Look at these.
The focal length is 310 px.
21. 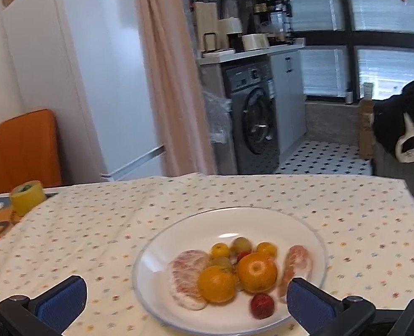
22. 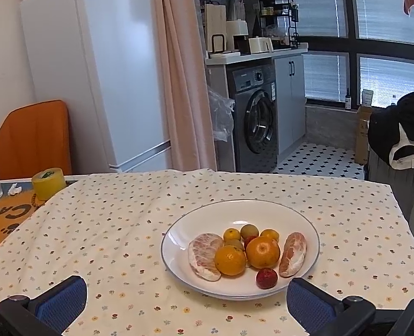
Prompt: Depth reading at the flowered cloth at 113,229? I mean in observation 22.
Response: 0.51 meters

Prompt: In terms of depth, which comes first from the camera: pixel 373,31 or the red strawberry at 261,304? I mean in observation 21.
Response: the red strawberry at 261,304

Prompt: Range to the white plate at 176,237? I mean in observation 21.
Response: 0.39 meters

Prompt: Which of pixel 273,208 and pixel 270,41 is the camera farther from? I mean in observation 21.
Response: pixel 270,41

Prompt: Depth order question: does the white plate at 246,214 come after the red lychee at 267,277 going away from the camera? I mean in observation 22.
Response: yes

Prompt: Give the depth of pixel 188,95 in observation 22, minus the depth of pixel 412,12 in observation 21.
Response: -0.49 meters

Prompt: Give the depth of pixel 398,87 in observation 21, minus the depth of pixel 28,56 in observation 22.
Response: 1.01 meters

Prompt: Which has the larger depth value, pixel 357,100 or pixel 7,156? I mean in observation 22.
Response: pixel 357,100

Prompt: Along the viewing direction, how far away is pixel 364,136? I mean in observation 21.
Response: 2.27 meters

